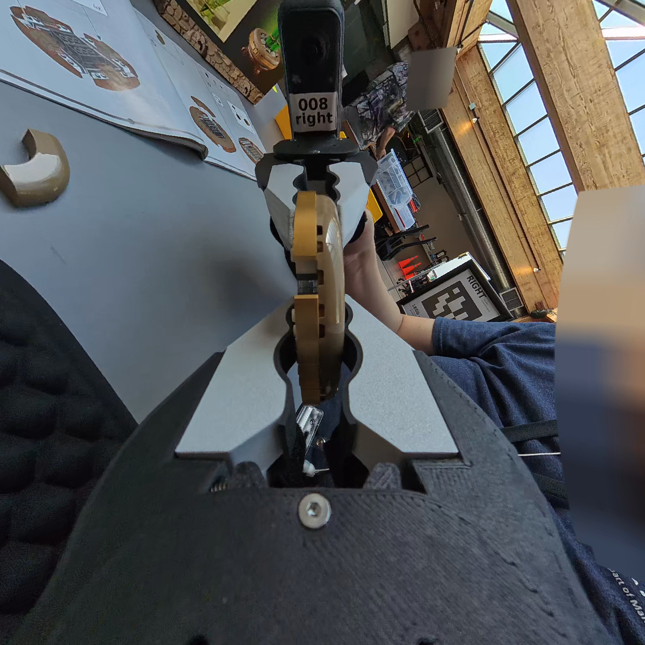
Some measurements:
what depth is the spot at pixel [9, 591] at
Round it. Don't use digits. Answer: Eight centimetres
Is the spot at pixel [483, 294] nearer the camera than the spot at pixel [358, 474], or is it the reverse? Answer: The spot at pixel [358, 474]
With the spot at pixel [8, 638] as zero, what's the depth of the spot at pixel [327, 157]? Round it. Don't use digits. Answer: Fourteen centimetres
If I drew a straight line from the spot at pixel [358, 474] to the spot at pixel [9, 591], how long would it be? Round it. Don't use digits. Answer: Twenty-one centimetres
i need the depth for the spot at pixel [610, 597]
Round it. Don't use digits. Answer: Twenty centimetres
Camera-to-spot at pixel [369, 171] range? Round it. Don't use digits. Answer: Twenty centimetres
